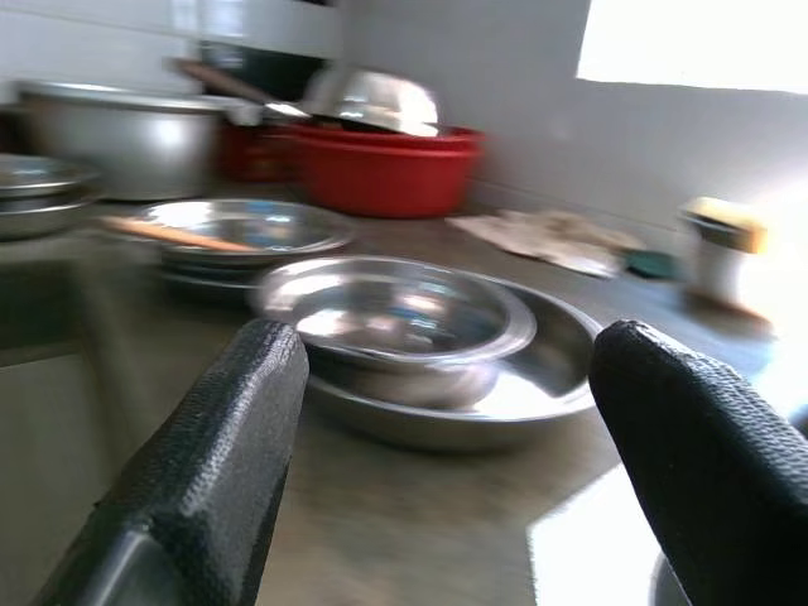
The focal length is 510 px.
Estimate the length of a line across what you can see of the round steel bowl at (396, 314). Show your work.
Real size ≈ 14.2 cm
Edge pixels: (258, 290), (529, 339)
Apparent size = √((529 − 258)² + (339 − 290)²) = 275 px
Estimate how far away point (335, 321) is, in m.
0.303
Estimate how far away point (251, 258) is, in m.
0.313
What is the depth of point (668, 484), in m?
0.076
